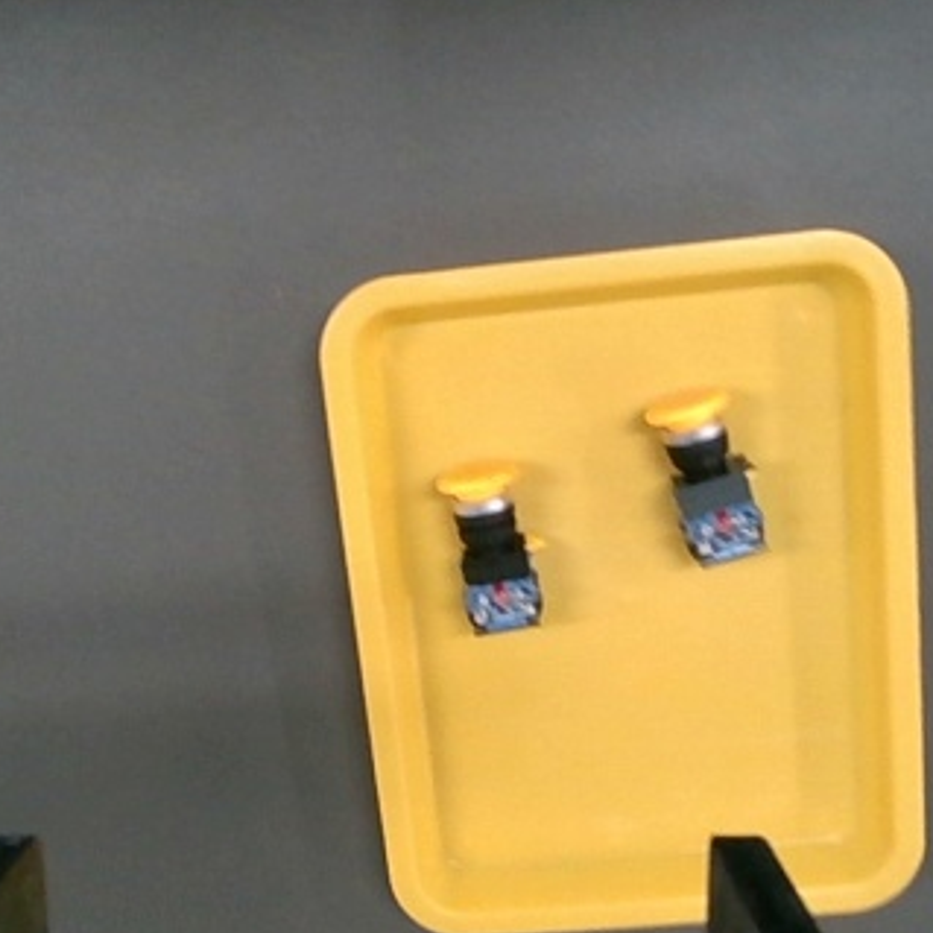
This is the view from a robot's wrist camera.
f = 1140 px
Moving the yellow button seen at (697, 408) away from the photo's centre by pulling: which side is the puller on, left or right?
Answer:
Right
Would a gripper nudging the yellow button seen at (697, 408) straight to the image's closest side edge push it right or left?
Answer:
Right
